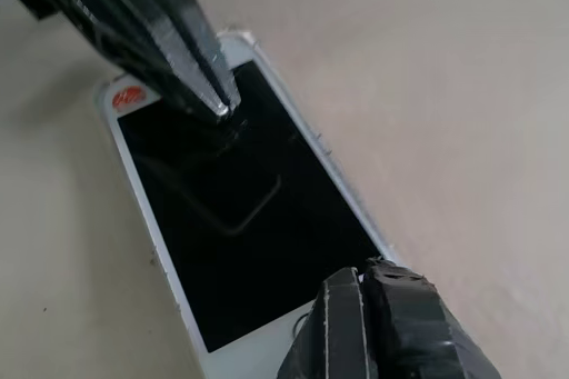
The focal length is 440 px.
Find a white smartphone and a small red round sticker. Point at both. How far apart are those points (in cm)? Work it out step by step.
White smartphone: at (252, 217), depth: about 13.3 cm
Small red round sticker: at (131, 95), depth: about 15.7 cm
Gap in the image plane: about 6.6 cm
Depth gap = 15.7 - 13.3 = 2.4 cm
Distance = sqrt(gap in the image plane^2 + depth gap^2) = sqrt(6.6^2 + 2.4^2) = 7.0 cm
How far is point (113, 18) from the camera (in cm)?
12.4
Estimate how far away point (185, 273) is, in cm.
12.8
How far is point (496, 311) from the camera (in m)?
0.125
